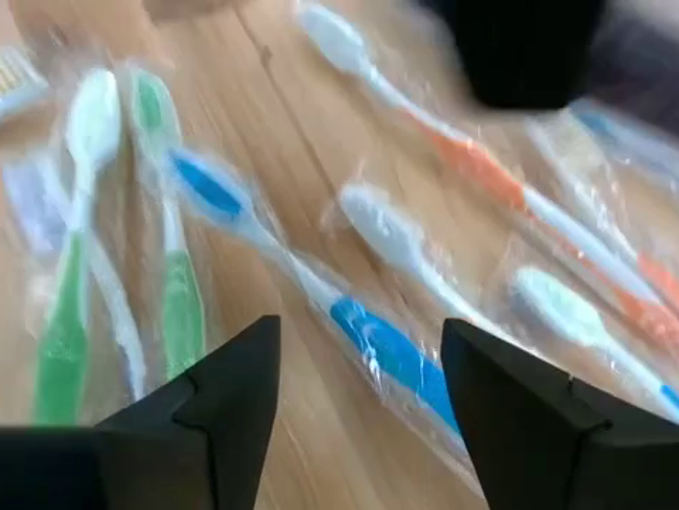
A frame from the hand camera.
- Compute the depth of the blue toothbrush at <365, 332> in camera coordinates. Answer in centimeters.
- 14.3 centimeters
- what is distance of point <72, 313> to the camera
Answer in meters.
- 0.127 meters
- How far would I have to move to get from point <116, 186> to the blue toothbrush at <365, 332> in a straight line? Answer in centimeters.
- 9.1 centimeters
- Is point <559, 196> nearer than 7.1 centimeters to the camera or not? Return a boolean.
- False
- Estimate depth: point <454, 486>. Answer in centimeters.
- 13.4 centimeters
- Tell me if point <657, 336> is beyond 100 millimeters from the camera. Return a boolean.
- True
